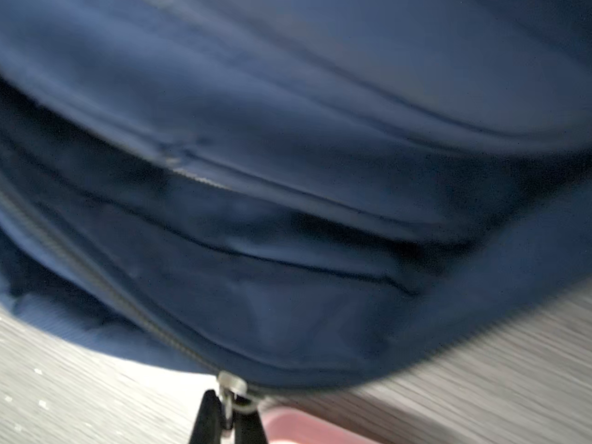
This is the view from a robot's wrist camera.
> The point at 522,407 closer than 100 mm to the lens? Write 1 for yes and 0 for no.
0
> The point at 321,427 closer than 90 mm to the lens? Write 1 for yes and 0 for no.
0
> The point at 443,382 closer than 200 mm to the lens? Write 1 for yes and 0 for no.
1
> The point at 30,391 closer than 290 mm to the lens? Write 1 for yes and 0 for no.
1
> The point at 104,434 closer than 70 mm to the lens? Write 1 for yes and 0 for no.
0
